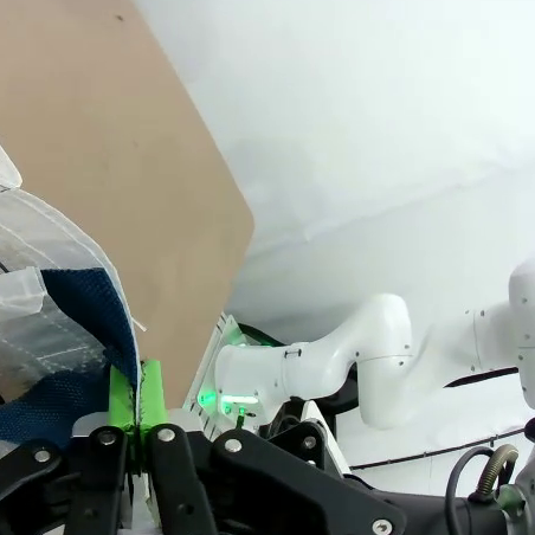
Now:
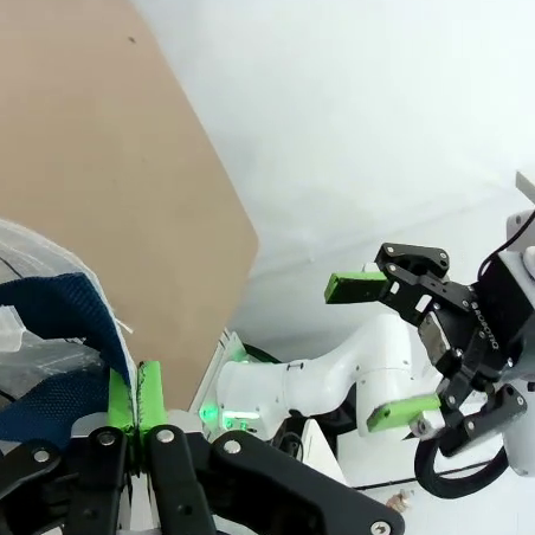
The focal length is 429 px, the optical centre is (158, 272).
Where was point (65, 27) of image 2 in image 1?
[52, 8]
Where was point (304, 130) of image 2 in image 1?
[299, 109]
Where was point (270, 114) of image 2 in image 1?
[264, 93]
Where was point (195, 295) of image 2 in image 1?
[191, 281]
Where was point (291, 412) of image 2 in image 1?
[291, 398]
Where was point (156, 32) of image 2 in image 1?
[147, 11]
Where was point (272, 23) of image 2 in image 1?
[266, 0]
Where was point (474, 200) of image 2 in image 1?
[471, 180]
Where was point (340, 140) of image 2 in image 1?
[335, 119]
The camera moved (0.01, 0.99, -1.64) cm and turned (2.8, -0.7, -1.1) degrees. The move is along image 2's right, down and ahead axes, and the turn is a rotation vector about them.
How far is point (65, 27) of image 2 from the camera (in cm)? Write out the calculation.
Same point in image 1: (52, 8)
Lens distortion: too large to triangulate
Estimated depth ≈ 49.7 cm
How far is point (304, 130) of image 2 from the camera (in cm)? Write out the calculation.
Same point in image 1: (299, 109)
Lens distortion: too large to triangulate
Estimated depth ≈ 117.2 cm
